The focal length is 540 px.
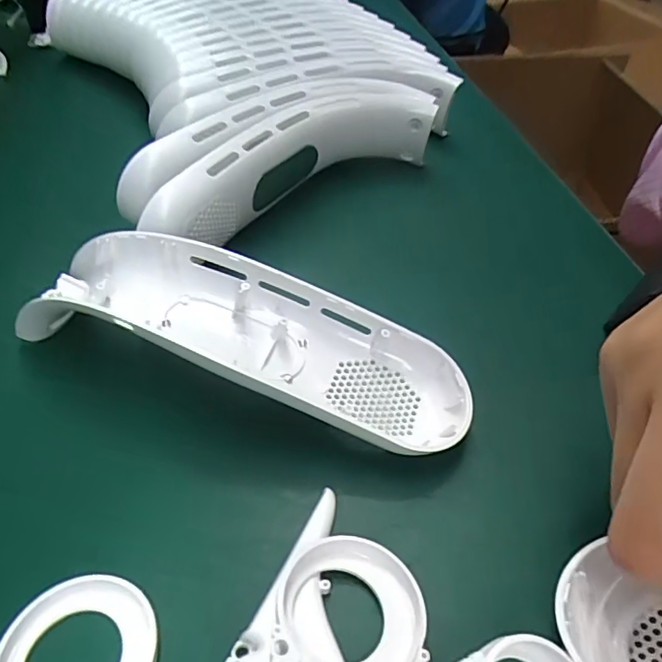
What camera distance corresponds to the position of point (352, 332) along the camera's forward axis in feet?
0.76

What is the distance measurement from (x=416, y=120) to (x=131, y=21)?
0.864 ft

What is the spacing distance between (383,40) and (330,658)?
39.8 centimetres

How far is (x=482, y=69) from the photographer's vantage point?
75.7 centimetres

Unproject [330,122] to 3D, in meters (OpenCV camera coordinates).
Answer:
(0.000, -0.124, 0.323)

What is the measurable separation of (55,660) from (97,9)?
0.48 metres

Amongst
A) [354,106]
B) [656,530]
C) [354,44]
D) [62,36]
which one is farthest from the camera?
[62,36]

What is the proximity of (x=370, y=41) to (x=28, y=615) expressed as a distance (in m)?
0.40

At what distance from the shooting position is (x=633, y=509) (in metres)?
0.13

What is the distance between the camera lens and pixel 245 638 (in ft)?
0.54

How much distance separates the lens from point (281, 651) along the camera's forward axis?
0.15 m

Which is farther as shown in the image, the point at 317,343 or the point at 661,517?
the point at 317,343

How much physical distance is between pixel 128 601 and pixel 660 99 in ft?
5.08

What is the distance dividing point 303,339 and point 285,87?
0.19 m

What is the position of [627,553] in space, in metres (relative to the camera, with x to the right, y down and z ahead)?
(0.070, 0.053, 0.128)

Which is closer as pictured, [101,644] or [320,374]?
[101,644]

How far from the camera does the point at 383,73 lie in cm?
35.6

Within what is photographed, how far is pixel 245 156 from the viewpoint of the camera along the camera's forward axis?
280mm

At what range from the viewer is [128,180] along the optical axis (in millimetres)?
278

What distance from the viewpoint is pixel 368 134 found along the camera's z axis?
33.9 cm

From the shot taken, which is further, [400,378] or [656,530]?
[400,378]

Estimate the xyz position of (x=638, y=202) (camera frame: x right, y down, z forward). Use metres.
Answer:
(0.163, -0.068, 0.288)

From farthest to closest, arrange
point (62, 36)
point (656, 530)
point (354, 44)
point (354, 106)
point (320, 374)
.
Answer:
point (62, 36)
point (354, 44)
point (354, 106)
point (320, 374)
point (656, 530)
